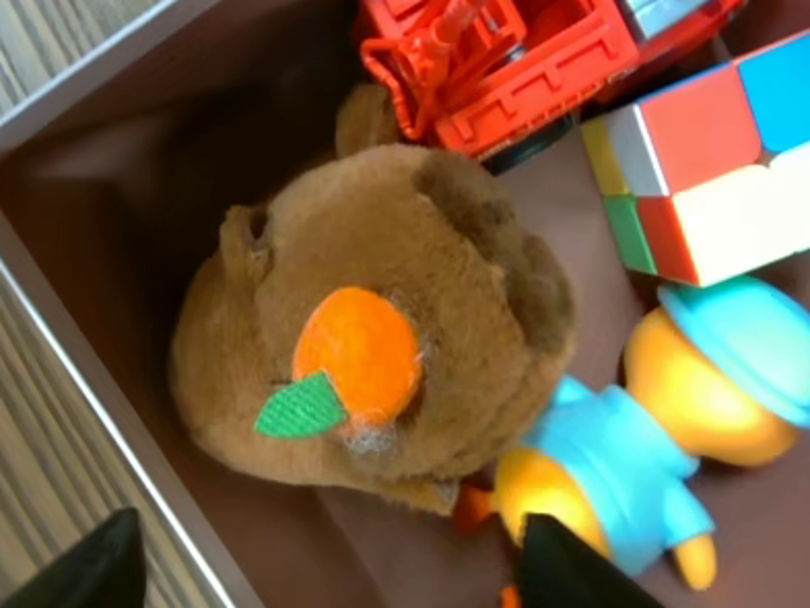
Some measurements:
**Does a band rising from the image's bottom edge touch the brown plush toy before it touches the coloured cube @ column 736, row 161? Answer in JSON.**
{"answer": "yes"}

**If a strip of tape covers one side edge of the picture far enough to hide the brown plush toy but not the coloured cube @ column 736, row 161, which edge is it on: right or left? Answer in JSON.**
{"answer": "left"}

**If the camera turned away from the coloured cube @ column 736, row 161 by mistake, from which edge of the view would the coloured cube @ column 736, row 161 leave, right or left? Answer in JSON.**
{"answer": "right"}

